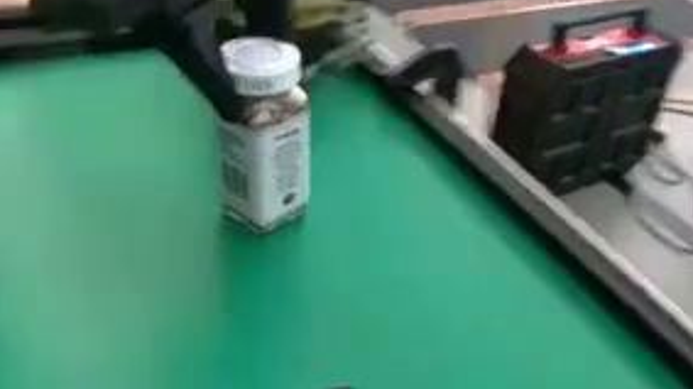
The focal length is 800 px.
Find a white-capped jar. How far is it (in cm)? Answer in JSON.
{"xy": [268, 152], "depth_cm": 45.8}
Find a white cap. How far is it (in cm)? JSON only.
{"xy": [260, 59], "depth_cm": 43.3}
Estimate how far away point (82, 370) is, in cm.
39.4
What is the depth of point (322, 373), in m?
0.414
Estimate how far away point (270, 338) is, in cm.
42.8
